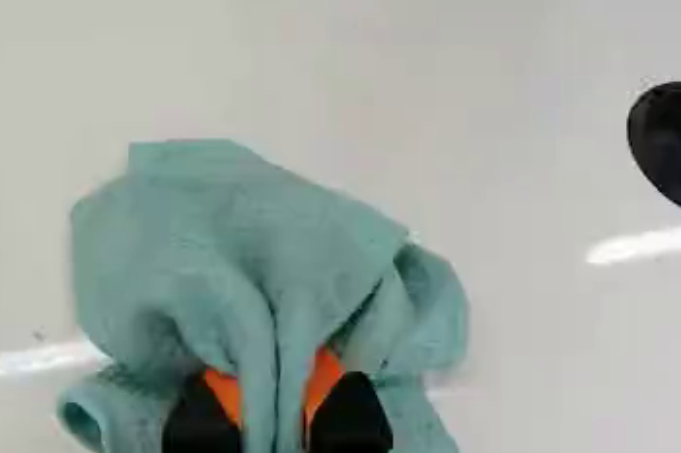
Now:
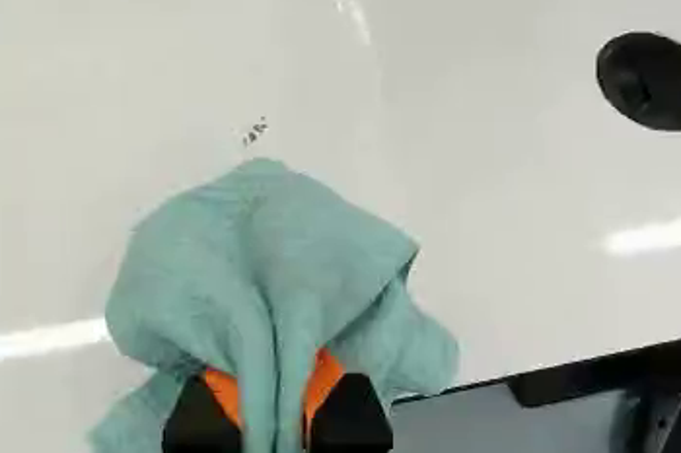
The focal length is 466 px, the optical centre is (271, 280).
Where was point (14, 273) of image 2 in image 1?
out of view
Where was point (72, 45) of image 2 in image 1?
out of view
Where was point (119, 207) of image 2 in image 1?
out of view
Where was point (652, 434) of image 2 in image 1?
out of view
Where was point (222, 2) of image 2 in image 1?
[126, 39]
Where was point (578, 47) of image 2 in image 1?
[604, 102]
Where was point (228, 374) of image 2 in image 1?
moved
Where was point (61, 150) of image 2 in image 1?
out of view
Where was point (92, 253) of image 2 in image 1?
out of view
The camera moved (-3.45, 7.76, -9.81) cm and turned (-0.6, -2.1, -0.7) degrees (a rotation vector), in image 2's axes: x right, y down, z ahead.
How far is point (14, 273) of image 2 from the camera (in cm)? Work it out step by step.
Match in image 1: out of view, so can't triangulate
Depth by eye ≈ 30.5 cm
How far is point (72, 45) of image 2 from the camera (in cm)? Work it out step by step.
Match in image 1: out of view, so can't triangulate
Depth by eye ≈ 36.1 cm
